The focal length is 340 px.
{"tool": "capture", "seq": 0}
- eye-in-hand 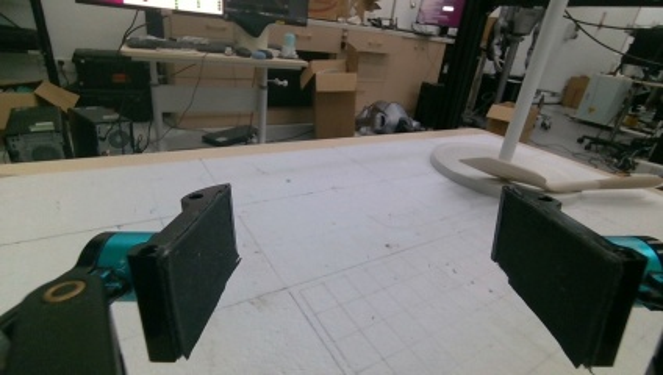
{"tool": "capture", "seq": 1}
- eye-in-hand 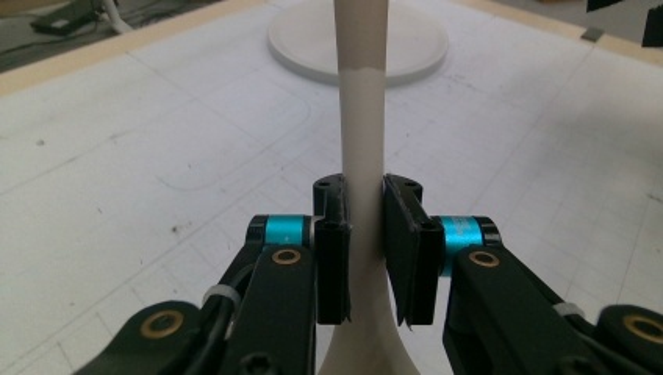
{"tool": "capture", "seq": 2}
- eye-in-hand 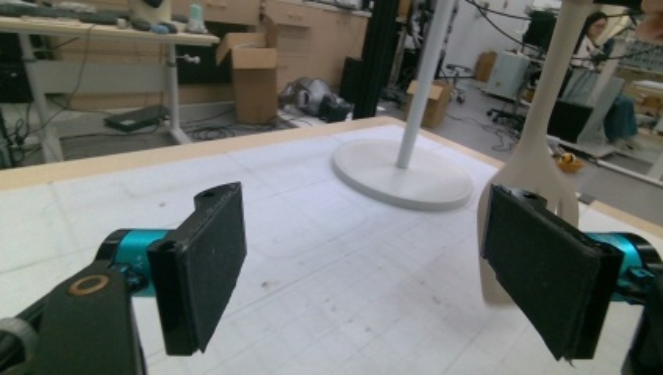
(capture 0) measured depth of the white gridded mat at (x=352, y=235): 32 centimetres
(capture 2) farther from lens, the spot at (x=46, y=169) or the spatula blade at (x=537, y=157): the spot at (x=46, y=169)
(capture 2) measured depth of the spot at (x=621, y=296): 7 centimetres
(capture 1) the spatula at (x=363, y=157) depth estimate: 9 centimetres
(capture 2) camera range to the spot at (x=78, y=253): 28 centimetres
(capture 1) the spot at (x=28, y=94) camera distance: 32 centimetres
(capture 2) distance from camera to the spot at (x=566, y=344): 7 centimetres
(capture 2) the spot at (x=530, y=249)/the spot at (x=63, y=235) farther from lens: the spot at (x=63, y=235)
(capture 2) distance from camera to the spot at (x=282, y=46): 287 centimetres
